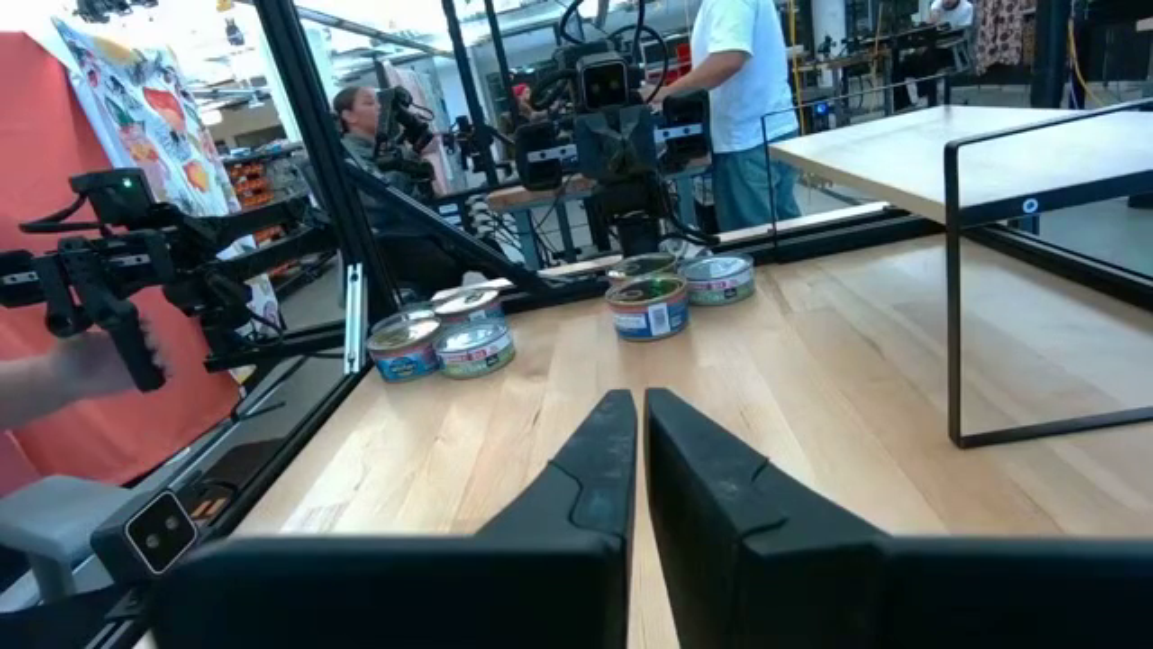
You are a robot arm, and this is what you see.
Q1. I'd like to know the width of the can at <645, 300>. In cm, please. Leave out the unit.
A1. 7.2

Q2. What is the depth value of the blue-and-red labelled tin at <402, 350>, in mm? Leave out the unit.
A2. 595

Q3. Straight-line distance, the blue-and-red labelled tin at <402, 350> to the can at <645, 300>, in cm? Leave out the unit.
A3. 25.0

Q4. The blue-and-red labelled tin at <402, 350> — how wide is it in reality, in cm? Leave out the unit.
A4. 6.8

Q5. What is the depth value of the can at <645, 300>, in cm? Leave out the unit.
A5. 55.3

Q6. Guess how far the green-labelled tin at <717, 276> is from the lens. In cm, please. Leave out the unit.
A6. 59.6

